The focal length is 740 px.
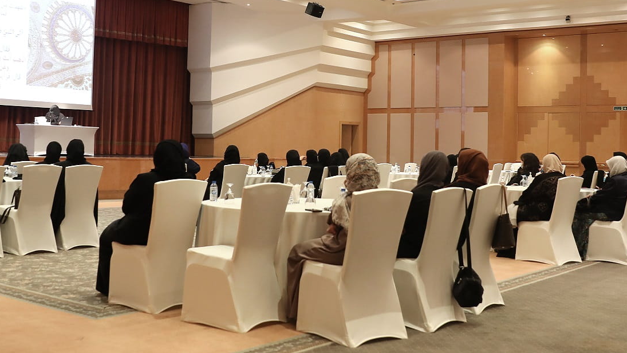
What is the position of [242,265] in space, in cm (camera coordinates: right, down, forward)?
(-44, 55, 460)

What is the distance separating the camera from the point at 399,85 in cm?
2014

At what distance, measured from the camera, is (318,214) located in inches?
198

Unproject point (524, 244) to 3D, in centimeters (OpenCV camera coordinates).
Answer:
(213, 68, 771)

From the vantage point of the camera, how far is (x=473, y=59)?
18.8 metres

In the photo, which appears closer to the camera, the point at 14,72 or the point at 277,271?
the point at 277,271

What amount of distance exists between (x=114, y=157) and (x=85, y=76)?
5.76ft

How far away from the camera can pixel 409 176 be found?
1093 cm

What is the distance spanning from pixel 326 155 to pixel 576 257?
419 cm

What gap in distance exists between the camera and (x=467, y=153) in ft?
19.6

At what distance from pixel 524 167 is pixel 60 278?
5422mm

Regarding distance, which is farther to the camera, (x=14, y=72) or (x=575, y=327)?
(x=14, y=72)

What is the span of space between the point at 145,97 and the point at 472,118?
821 cm

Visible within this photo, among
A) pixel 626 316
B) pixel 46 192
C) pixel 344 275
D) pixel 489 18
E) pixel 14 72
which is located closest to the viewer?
pixel 344 275

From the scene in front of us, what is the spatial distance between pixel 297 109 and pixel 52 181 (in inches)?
451

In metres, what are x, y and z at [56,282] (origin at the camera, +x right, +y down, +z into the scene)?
(-2.04, 0.84, 5.81)

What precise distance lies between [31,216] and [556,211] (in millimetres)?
5173

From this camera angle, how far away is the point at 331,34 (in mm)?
18749

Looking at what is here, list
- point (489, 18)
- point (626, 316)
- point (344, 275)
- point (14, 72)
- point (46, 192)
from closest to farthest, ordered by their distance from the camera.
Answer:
point (344, 275)
point (626, 316)
point (46, 192)
point (14, 72)
point (489, 18)

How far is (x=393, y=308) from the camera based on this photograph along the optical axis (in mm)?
4544

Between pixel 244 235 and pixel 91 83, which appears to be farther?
pixel 91 83

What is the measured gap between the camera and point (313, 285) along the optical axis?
447 cm

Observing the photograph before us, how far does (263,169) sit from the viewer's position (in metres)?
11.8
